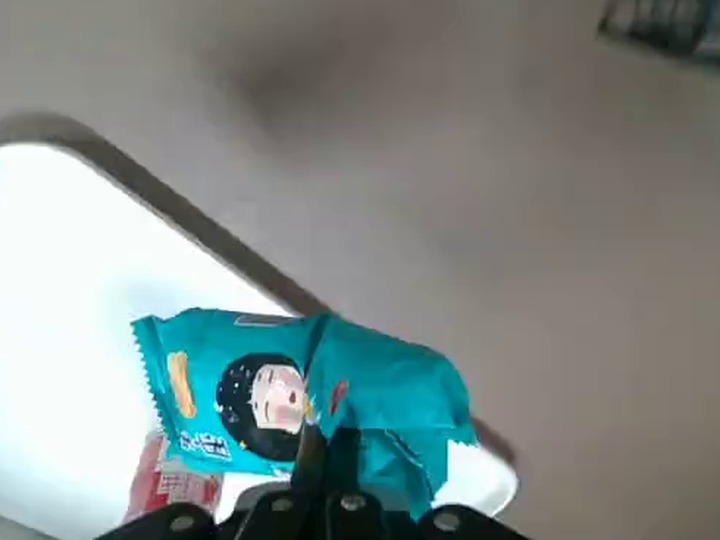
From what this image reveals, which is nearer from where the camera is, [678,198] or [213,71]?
[213,71]

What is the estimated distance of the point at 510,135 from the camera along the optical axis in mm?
262

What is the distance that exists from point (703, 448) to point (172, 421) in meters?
0.37

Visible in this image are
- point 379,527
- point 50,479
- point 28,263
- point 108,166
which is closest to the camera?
point 379,527

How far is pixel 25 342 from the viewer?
0.30 meters

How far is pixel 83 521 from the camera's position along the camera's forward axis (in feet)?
1.26

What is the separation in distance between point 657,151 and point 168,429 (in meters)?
0.25

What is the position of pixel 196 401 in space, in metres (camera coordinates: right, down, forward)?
(-0.047, 0.038, 0.165)

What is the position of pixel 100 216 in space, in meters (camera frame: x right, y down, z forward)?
(-0.122, -0.025, 0.268)

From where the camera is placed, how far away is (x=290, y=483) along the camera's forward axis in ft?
0.40

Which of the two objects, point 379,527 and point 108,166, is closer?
point 379,527

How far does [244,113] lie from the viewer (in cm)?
24.7

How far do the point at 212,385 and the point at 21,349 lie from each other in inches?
7.90

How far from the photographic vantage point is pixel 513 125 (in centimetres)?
25.9

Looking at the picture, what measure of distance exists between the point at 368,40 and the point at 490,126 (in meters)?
0.07

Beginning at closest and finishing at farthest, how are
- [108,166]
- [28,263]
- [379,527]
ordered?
[379,527] < [108,166] < [28,263]

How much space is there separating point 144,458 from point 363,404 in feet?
0.81

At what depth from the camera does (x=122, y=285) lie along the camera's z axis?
289mm

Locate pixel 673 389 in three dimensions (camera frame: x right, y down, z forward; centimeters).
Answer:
(19.8, 7.6, 35.8)

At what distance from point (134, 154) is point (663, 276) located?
27.9cm

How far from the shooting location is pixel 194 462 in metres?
0.17

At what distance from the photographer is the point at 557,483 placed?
39.9 centimetres

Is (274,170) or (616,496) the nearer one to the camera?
(274,170)
